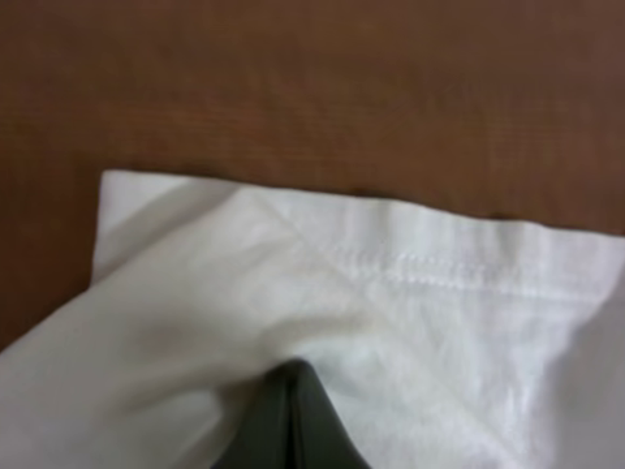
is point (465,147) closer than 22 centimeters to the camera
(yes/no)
Yes.
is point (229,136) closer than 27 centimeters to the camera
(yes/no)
Yes.
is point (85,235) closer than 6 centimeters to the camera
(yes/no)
No.
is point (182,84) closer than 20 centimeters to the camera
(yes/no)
Yes.
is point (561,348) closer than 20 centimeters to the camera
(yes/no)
Yes.
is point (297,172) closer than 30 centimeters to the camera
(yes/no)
Yes.
